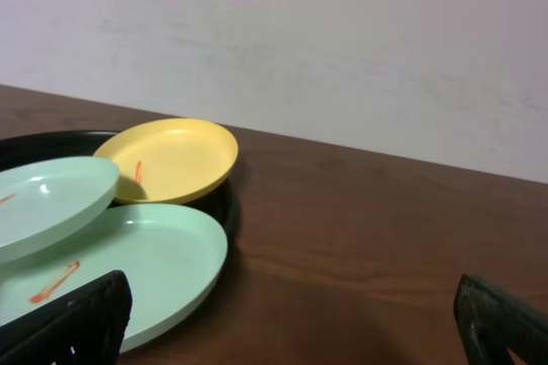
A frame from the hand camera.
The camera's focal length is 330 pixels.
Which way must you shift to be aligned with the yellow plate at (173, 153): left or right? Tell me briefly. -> Should be left.
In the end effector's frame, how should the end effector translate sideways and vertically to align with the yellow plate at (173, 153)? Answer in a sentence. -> Go 160 millimeters to the left and 81 millimeters down.
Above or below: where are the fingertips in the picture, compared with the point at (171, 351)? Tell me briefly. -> The fingertips appear above the point at (171, 351) in the picture.
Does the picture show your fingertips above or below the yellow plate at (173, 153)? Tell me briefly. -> The fingertips appear below the yellow plate at (173, 153) in the picture.
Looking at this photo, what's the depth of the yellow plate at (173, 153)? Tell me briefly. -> Approximately 450 millimeters.
